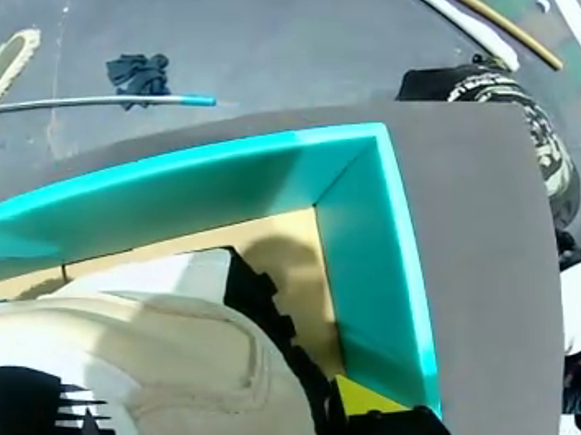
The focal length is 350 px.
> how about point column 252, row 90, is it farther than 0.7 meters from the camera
yes
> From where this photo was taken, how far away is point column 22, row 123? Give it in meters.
0.973 meters
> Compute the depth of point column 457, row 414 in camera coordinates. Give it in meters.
0.270 meters
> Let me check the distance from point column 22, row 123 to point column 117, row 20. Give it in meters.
0.533 meters
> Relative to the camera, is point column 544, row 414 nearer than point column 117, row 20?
yes
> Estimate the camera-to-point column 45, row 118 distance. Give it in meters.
0.990 meters
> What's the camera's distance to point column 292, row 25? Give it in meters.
1.182 meters
